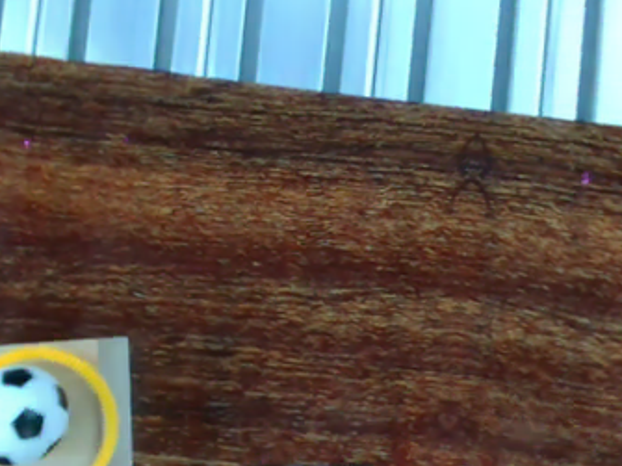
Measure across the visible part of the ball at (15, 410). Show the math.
Actual size ≈ 3.3 cm
Endpoints: (15, 368), (15, 465)
Size in pixels = 465 - 368 = 97 px
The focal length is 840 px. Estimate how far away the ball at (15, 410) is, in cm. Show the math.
Distance = focal length · actual size / size in pixels = 840 · 3.3 / 97 = 28.6 cm
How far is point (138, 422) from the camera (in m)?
0.38
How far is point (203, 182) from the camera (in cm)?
38.5
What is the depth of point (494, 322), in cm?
38.5
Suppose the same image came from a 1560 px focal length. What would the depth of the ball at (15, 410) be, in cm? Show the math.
Distance = focal length · actual size / size in pixels = 1560 · 3.3 / 97 = 53.1 cm
